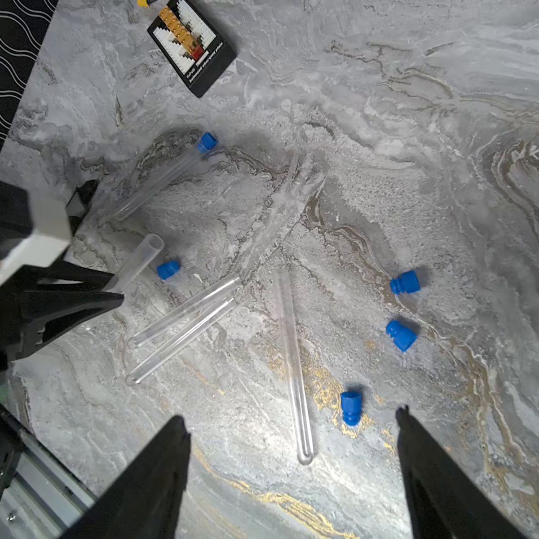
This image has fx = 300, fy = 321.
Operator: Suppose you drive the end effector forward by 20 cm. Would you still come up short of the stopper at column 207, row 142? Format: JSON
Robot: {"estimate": true}
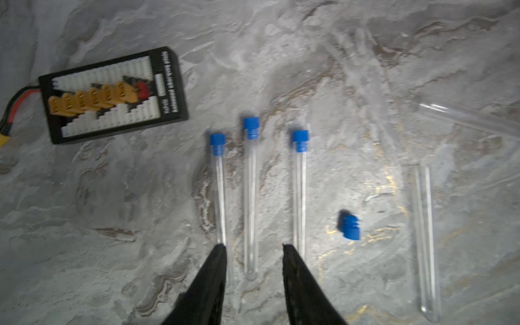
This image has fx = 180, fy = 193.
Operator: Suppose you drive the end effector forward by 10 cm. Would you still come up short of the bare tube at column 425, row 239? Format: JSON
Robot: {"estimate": false}
